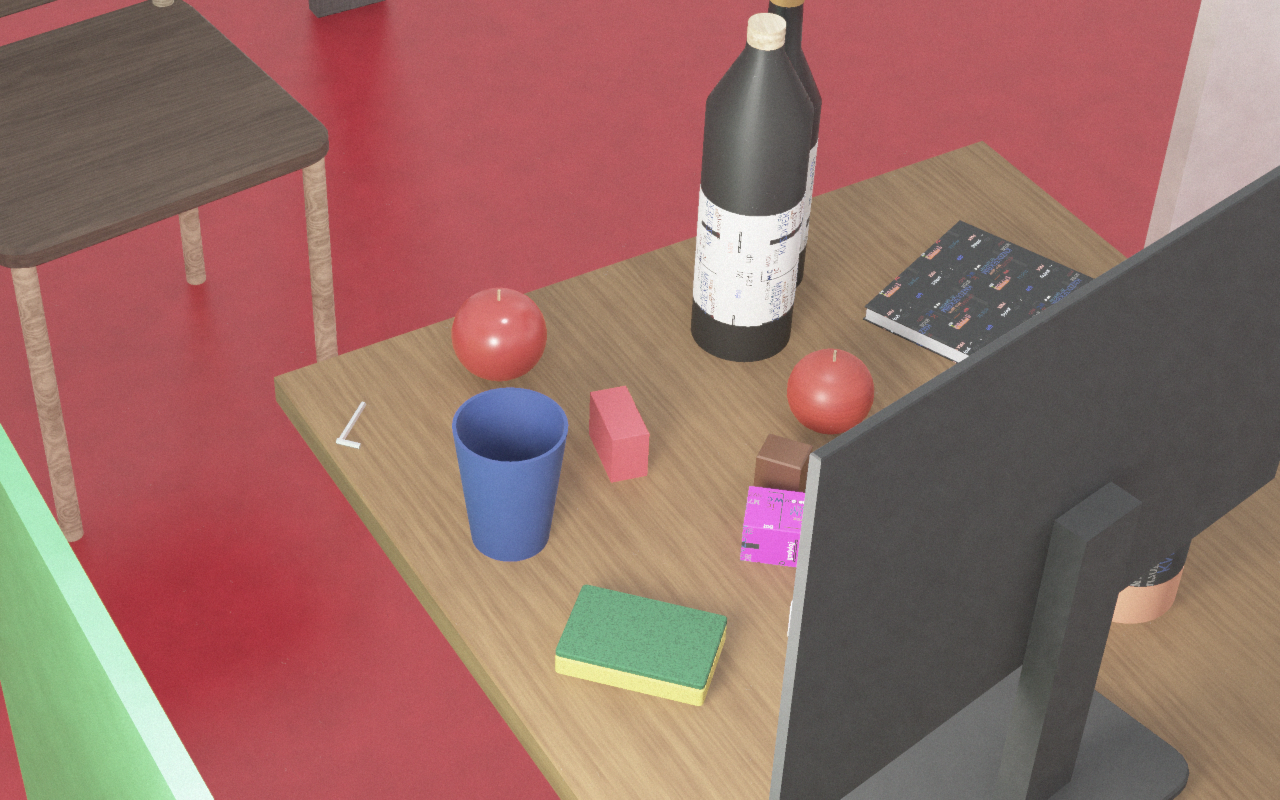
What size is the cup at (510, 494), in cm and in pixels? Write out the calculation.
Real size ≈ 13.4 cm
Edges: (510, 388), (510, 561)
Size in the image = 561 − 388 = 173 px
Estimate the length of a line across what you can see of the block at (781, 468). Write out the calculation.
Real size ≈ 4.0 cm
Edges: (778, 489), (786, 439)
Size in the image = √((786 − 778)² + (489 − 439)²) = 51 px
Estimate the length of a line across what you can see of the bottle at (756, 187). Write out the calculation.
Real size ≈ 8.6 cm
Edges: (700, 183), (805, 191)
Size in the image = √((805 − 700)² + (191 − 183)²) = 105 px
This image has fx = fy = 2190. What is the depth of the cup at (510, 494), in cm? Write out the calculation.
Distance = focal length × real size / size in the image = 2190 × 13.4 / 173 = 169.6 cm
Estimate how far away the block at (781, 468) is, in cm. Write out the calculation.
Distance = focal length × real size / size in the image = 2190 × 4.0 / 51 = 171.8 cm
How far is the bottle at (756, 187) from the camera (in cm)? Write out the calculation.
Distance = focal length × real size / size in the image = 2190 × 8.6 / 105 = 179.4 cm
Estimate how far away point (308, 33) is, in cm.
370.2
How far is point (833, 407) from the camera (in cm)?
178.5
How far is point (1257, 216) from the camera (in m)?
1.330
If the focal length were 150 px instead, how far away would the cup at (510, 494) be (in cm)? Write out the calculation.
Distance = focal length × real size / size in the image = 150 × 13.4 / 173 = 11.6 cm
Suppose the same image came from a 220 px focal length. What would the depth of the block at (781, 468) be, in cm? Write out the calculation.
Distance = focal length × real size / size in the image = 220 × 4.0 / 51 = 17.3 cm
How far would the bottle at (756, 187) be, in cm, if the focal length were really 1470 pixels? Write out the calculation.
Distance = focal length × real size / size in the image = 1470 × 8.6 / 105 = 120.4 cm
